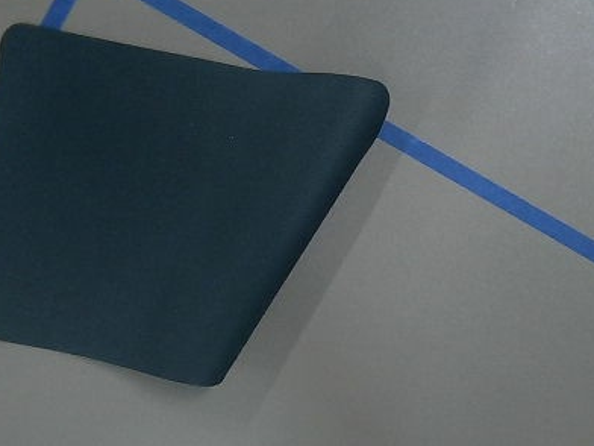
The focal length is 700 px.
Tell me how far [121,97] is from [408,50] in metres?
0.15

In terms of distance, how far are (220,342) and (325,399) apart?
0.07 metres

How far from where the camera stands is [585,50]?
360 millimetres

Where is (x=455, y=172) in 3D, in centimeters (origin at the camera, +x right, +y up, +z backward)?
(8.4, 2.7, -36.6)

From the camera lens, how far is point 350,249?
0.37m

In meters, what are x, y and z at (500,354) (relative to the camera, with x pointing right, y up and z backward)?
(0.109, -0.070, -0.365)

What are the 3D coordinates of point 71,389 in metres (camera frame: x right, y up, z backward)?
(-0.121, -0.090, -0.381)

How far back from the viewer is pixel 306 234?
0.36 meters

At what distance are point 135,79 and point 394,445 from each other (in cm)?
23.7

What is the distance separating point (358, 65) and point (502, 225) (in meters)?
0.11

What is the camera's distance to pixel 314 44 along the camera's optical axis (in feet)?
1.22

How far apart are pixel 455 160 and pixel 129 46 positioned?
179 millimetres

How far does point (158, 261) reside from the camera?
36.9cm

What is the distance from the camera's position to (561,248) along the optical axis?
0.36m

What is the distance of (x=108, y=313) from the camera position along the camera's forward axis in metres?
0.37

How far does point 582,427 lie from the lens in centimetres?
36.3

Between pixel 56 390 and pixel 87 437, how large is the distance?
3.0cm

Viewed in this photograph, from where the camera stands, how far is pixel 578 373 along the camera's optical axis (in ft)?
1.19
